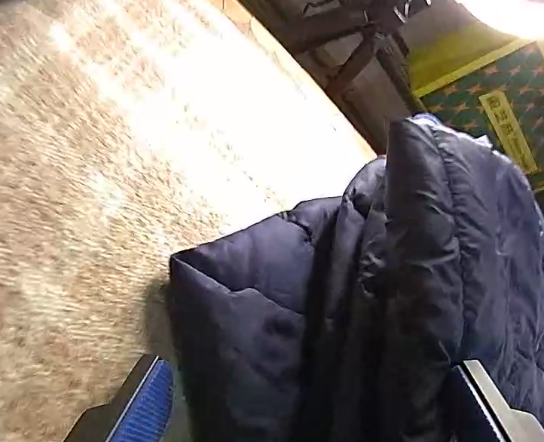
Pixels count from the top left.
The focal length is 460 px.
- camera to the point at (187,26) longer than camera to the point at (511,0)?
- No.
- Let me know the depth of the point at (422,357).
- 110 mm.
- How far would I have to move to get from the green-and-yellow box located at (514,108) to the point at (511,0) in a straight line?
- 522 mm.
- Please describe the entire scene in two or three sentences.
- A dark navy, quilted piece of fabric lies bunched up on a speckled beige and brown surface, with parts of a gripper visible at the bottom edge. In the upper right, there is a green and yellow item with a star-like pattern, beside a very bright white area. Some dark structures are visible in the background beyond the edge of the surface.
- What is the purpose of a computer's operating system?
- It manages the computer's hardware and allows other programs to run.
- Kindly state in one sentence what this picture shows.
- The picture shows a close view of a folded, dark navy quilted fabric item resting on a mottled tan surface.
